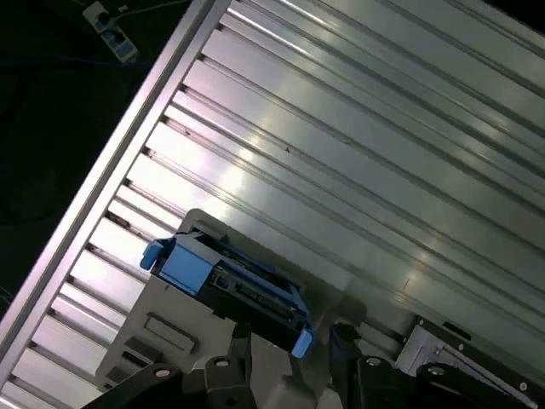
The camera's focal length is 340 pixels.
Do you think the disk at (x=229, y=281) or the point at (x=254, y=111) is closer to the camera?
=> The disk at (x=229, y=281).
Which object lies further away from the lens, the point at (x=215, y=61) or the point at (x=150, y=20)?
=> The point at (x=150, y=20).
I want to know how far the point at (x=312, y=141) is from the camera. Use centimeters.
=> Approximately 37.1 cm.
